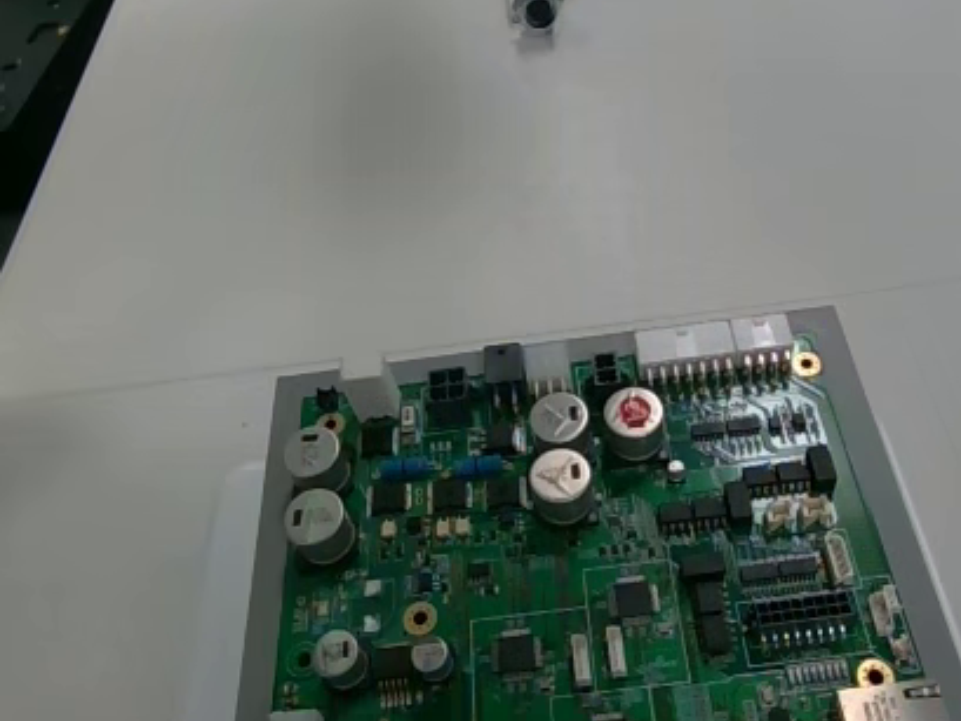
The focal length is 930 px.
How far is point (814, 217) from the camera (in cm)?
53.6
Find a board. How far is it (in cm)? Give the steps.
Pixel: (722, 625)
Edge pixels: (280, 621), (882, 551)
Size in pixels = sqrt((882 - 280)**2 + (621 - 551)**2) = 606 px
Real size ~ 17.2 cm
Distance = focal length * real size / size in pixels = 930 * 17.2 / 606 = 26.4 cm
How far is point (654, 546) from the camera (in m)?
0.266
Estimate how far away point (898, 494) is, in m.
0.267
